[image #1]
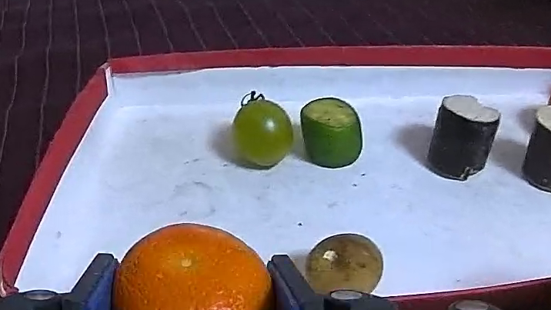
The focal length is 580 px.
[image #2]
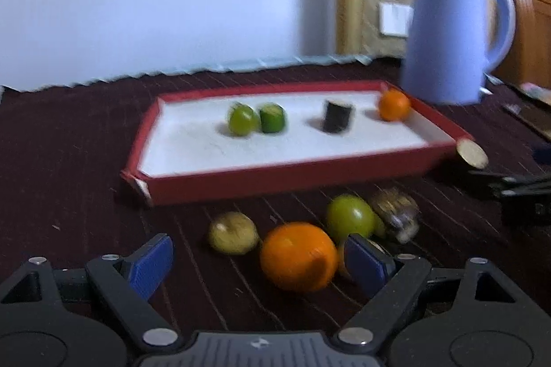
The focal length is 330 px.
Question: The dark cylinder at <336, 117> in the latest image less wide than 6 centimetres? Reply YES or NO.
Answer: YES

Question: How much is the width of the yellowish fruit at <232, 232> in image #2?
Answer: ~3.2 centimetres

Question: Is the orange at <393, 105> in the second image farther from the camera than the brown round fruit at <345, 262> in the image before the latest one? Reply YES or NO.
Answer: YES

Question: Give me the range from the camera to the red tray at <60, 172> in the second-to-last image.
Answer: ~28.1 centimetres

